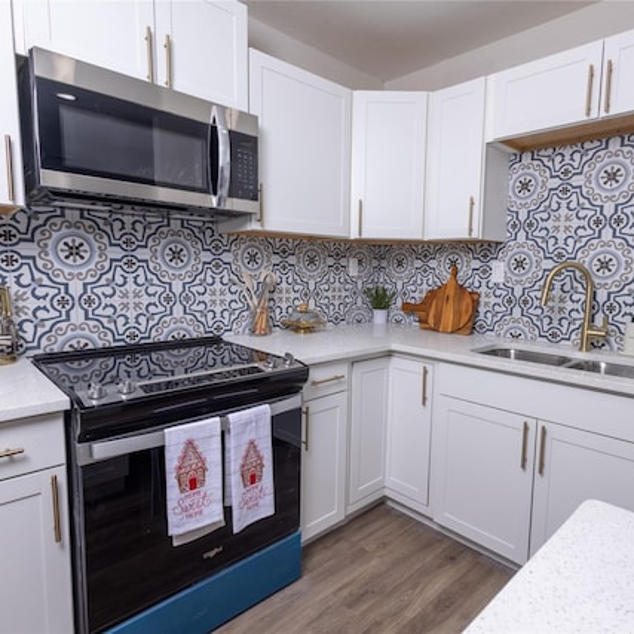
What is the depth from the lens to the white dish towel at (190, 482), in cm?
138.1
